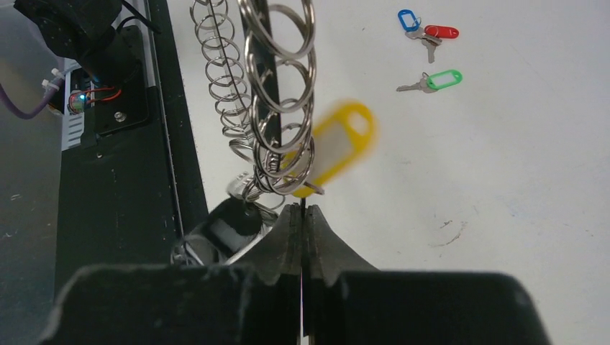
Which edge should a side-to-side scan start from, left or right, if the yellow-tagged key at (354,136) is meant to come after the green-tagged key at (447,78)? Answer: right
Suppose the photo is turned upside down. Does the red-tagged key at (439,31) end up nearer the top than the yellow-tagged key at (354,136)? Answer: no
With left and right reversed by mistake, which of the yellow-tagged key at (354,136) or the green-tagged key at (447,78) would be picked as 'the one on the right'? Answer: the yellow-tagged key
